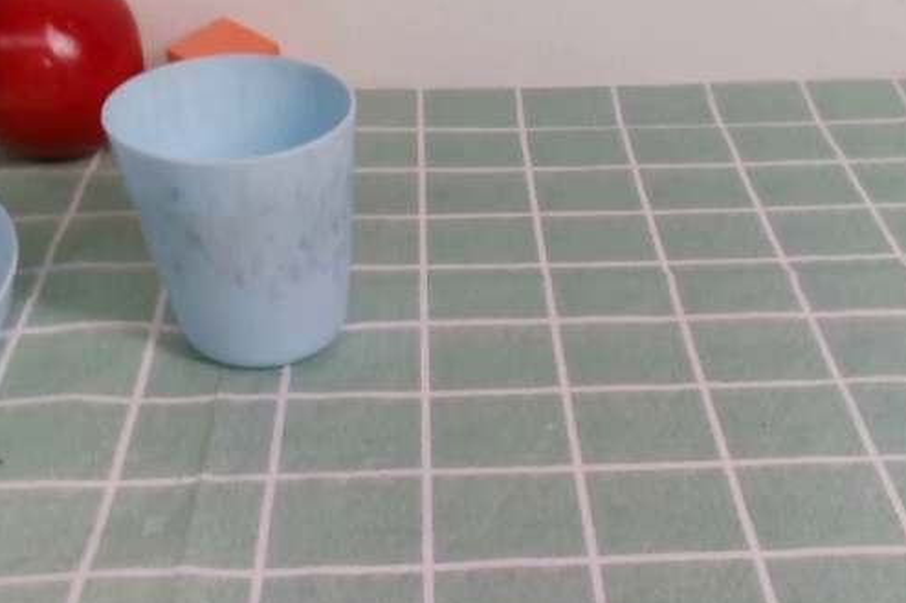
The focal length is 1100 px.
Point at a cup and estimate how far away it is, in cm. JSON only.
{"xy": [235, 145], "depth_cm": 39.7}
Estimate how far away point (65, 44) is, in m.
0.464
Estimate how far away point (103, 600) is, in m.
0.312
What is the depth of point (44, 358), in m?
0.395
